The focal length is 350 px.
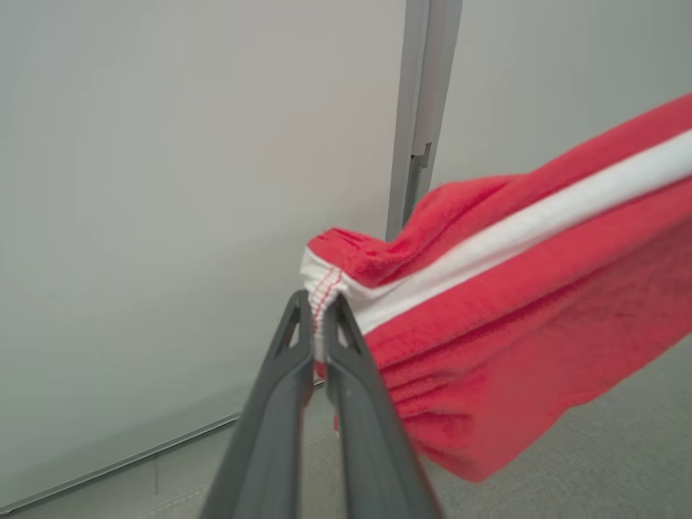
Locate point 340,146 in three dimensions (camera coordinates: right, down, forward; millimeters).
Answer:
(-6, -122, 384)

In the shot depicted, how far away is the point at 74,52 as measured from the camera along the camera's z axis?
235mm

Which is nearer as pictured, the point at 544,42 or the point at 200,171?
the point at 200,171

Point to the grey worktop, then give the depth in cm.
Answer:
(657, 447), 33.5 cm

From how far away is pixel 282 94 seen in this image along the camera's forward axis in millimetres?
321

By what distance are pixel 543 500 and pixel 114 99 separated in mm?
472

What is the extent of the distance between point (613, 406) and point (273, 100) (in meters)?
0.450

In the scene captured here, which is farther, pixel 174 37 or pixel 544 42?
pixel 544 42

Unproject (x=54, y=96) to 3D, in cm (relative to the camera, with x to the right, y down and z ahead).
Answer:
(-21.8, -12.2, 24.4)

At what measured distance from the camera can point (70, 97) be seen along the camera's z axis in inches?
9.84

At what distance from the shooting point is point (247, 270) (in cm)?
43.0

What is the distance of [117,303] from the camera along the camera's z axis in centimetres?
37.7

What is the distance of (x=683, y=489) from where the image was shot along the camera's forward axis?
304 millimetres

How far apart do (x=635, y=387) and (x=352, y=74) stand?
43.8cm

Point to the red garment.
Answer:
(550, 289)

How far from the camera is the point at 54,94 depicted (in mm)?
244

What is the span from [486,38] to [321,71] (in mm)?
198

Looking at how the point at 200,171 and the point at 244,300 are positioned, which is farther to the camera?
the point at 244,300

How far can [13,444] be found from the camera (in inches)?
17.04
